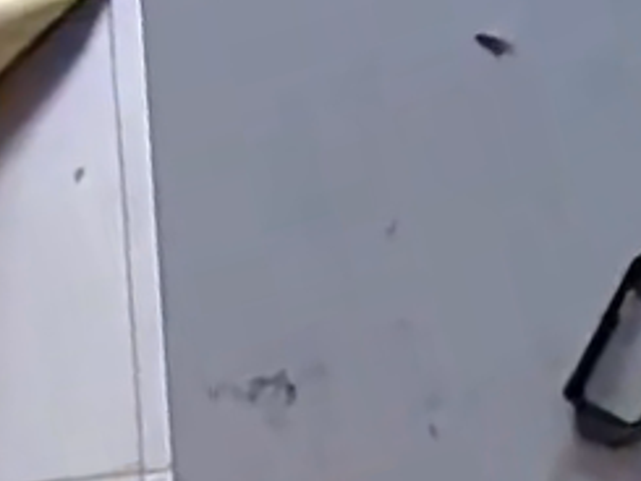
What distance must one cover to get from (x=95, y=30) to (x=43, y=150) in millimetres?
87

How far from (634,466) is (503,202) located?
0.07 m

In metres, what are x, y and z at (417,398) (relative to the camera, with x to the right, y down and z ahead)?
(0.023, 0.038, 0.380)

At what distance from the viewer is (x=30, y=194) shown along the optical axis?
1.03 m

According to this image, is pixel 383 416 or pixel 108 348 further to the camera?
pixel 108 348

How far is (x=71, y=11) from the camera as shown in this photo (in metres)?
1.06

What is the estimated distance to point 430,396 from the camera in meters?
0.38

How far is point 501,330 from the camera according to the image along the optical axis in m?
0.39

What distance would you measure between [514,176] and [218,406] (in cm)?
9.6

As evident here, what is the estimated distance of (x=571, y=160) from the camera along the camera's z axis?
40.6 centimetres

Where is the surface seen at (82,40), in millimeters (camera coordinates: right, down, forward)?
(-156, -131, 1043)

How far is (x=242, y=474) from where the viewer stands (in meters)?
0.38

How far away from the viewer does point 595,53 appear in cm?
42.1

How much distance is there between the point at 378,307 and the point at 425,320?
0.01 metres

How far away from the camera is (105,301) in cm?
104.0

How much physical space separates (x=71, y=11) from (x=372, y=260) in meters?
0.70

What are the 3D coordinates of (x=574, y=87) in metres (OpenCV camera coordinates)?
(0.066, -0.040, 0.416)

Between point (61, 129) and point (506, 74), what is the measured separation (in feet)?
2.15

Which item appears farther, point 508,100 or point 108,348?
point 108,348

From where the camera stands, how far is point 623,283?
38.6 centimetres

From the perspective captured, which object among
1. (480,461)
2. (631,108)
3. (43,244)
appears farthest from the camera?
(43,244)

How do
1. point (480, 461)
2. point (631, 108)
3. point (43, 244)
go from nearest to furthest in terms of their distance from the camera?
point (480, 461), point (631, 108), point (43, 244)

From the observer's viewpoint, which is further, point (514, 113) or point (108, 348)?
point (108, 348)
